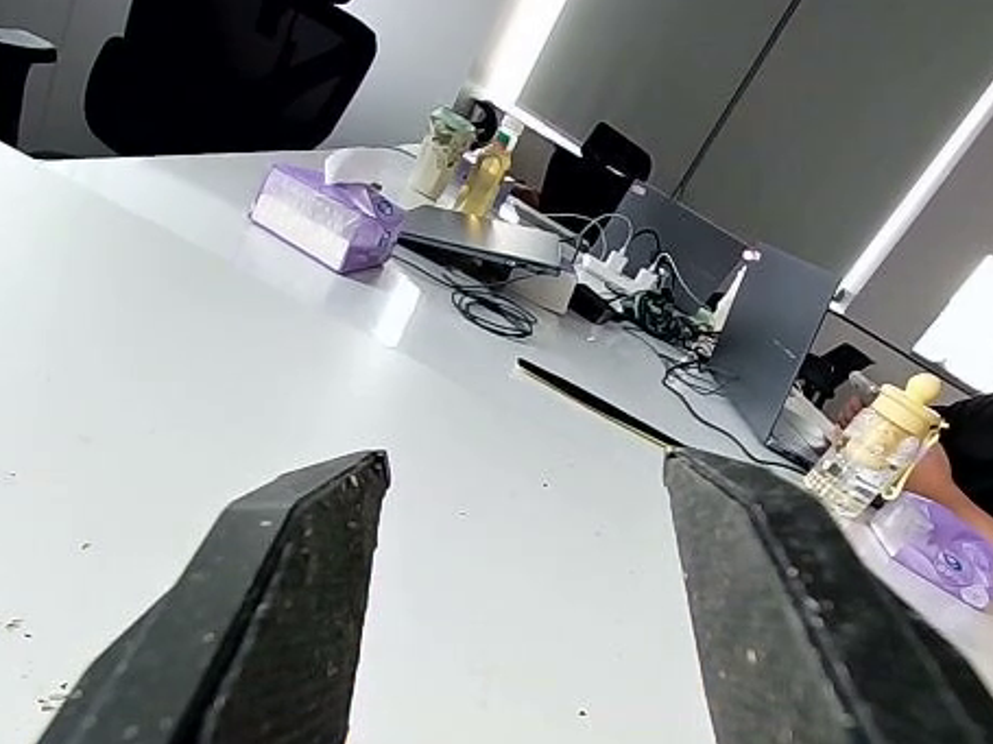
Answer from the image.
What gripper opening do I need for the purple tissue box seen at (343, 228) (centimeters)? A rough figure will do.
7cm
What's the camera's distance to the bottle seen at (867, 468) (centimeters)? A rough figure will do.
77cm
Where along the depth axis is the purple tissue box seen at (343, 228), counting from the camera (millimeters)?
592mm
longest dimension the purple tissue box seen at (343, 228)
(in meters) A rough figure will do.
0.13m
